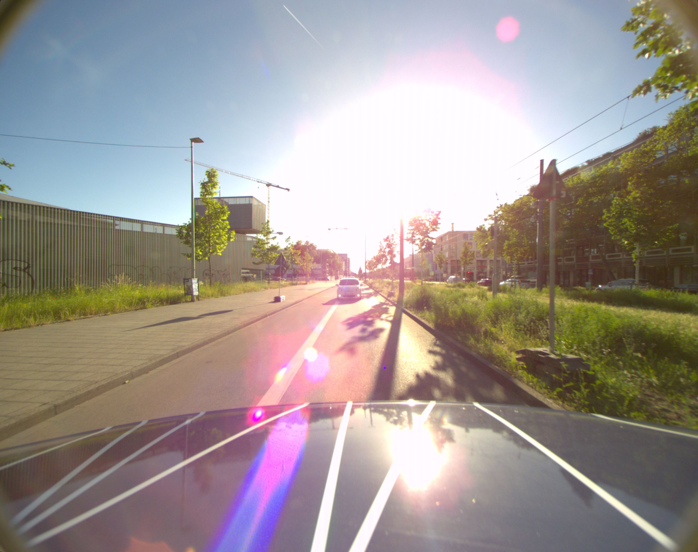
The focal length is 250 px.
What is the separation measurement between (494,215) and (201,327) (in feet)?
188

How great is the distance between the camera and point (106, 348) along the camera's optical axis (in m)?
5.58

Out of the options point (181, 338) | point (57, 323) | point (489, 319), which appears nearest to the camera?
point (181, 338)

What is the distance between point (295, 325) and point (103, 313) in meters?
7.11

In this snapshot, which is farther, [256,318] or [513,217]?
[513,217]

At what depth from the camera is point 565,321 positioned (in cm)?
554

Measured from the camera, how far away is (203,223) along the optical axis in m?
17.1

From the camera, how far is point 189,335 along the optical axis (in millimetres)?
6877

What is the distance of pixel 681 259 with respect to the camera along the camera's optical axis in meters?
29.7

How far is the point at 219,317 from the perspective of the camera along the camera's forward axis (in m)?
9.54

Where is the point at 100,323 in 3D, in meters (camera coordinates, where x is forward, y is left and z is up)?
(8.03, 8.20, -1.47)

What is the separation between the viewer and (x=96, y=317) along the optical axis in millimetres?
8693

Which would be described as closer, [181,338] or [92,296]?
[181,338]

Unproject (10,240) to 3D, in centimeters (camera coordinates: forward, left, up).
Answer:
(1242, 1723, 192)

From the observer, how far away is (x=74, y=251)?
49.4ft

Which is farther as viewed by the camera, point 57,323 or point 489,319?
point 57,323

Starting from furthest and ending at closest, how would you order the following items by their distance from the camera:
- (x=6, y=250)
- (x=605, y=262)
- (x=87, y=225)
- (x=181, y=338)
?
(x=605, y=262)
(x=87, y=225)
(x=6, y=250)
(x=181, y=338)

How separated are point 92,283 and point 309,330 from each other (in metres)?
17.6

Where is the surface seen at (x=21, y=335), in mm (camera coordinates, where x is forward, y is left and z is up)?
(6484, 8693, -1486)

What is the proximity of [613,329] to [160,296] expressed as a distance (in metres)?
16.2

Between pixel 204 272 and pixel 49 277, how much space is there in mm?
12746

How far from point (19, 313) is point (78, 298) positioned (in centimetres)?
326

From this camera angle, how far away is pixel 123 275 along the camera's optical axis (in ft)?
59.0
